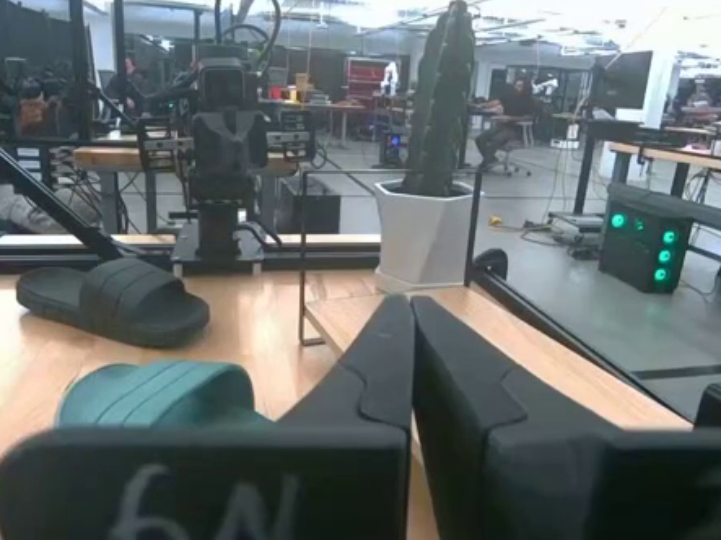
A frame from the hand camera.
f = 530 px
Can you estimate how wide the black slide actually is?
8.7 centimeters
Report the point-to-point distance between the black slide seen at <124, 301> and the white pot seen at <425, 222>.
35.2 centimeters
